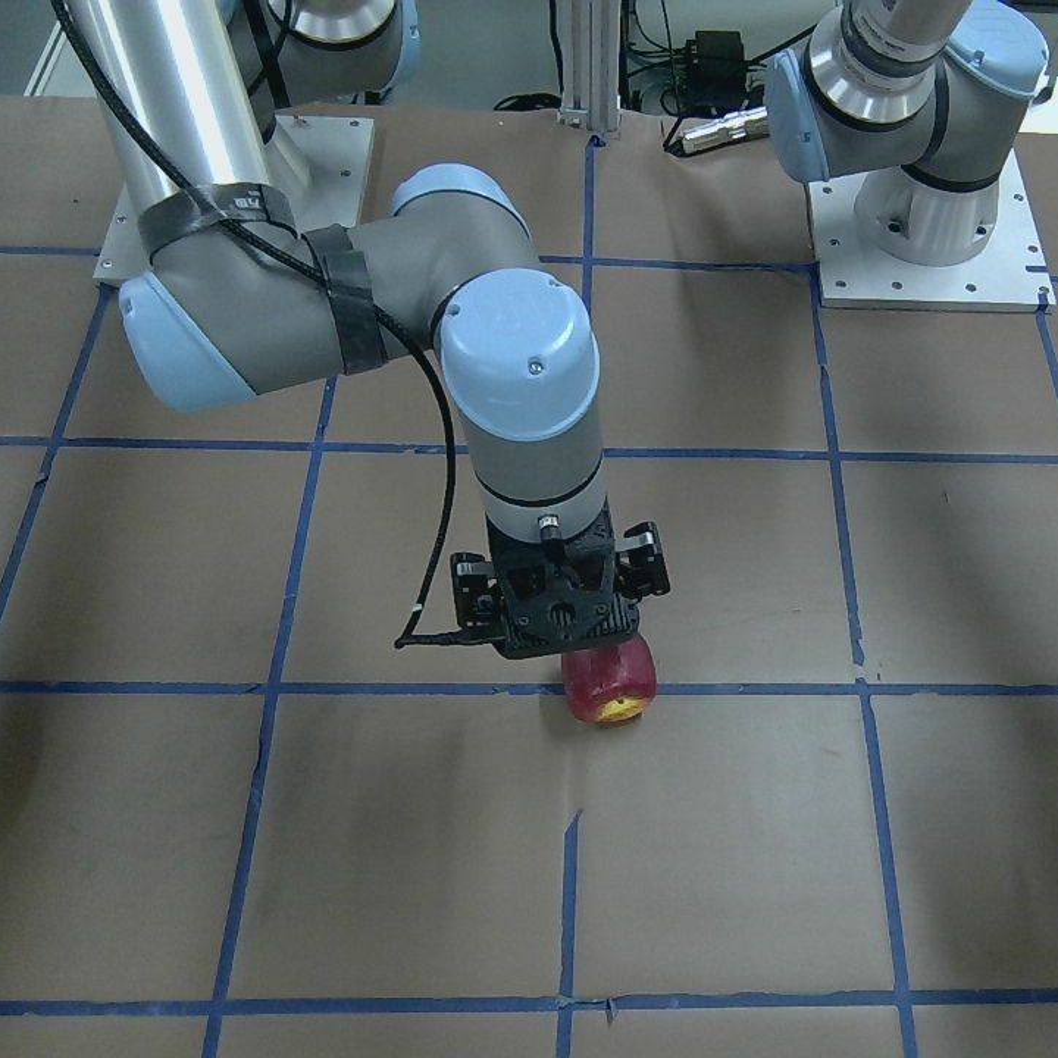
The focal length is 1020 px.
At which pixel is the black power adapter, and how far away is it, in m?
(714, 62), 2.235 m
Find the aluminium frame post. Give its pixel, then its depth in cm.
(591, 28), 108.5 cm
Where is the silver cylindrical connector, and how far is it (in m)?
(748, 125), 1.167 m
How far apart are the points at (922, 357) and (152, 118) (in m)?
0.746
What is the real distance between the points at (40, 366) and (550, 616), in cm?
70.0
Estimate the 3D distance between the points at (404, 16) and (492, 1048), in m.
0.882
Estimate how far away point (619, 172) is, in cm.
116.1
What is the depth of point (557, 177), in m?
1.150
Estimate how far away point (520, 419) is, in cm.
50.8
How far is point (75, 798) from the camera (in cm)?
79.2
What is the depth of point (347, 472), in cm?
94.8
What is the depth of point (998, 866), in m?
0.801
